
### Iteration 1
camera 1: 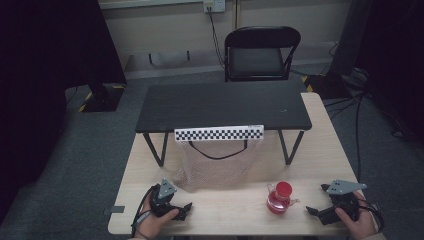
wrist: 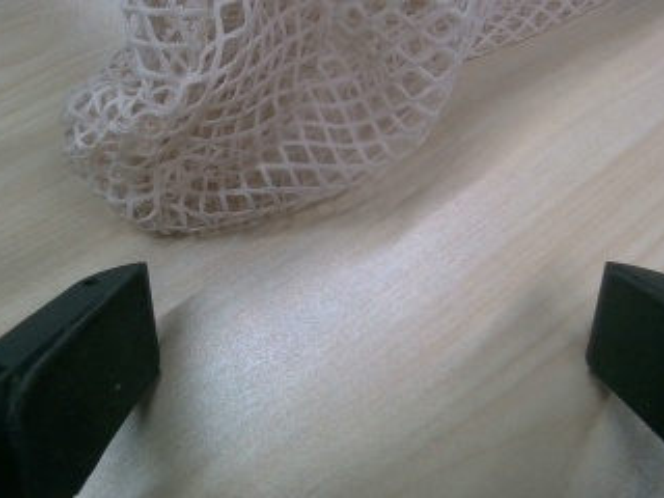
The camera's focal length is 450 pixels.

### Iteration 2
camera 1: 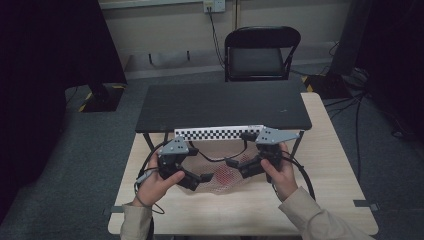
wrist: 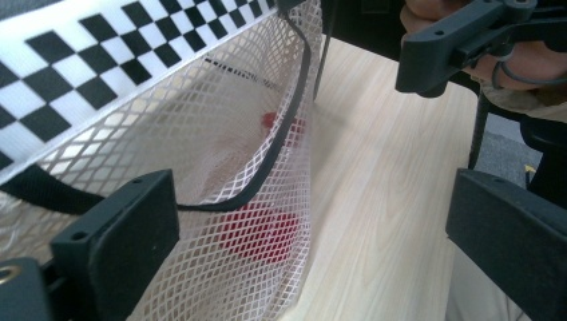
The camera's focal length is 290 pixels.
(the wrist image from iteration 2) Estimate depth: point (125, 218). 6.4 cm
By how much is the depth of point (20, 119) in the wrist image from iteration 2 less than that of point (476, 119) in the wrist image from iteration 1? 5.5 cm
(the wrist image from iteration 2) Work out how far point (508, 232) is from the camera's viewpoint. 6.8 cm
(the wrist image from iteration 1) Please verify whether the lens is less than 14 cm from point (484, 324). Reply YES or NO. YES
